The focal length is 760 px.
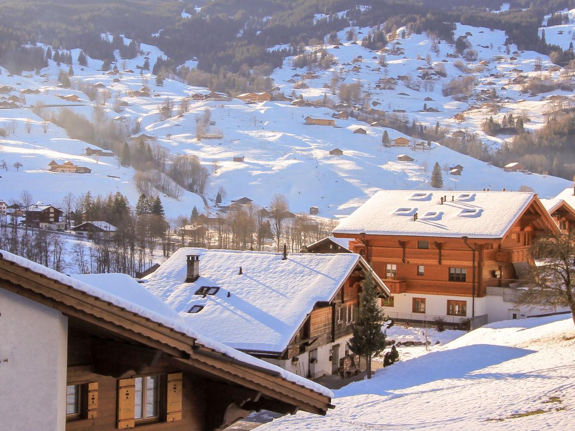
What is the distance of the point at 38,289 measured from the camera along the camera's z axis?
7346 mm

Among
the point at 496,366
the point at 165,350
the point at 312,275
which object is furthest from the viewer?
the point at 312,275

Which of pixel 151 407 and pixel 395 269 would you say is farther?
pixel 395 269

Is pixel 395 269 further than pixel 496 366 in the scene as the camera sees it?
Yes

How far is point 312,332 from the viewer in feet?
115

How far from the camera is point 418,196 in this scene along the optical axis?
184 feet

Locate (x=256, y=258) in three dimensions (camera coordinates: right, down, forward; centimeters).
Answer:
(-164, 224, 3965)

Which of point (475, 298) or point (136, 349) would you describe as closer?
point (136, 349)

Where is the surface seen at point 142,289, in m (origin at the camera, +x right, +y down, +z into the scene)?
(-2.20, 1.12, 11.42)

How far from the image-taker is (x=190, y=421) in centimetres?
1034

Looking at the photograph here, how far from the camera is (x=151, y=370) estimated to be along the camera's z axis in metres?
9.82

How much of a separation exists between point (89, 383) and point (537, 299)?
2748cm

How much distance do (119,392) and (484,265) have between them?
40.9 meters

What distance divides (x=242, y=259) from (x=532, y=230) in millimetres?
22778

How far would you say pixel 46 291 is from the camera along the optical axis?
741 cm

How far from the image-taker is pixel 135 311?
26.4 feet

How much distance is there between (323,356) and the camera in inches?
1445

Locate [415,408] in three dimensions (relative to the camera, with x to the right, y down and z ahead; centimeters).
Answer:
(434, 655, 2632)

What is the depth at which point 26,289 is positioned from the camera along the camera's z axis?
741 centimetres

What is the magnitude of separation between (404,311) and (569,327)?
51.2ft

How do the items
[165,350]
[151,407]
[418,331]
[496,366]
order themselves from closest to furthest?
[165,350]
[151,407]
[496,366]
[418,331]

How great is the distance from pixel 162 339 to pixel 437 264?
137 ft

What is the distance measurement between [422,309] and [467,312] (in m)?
2.89
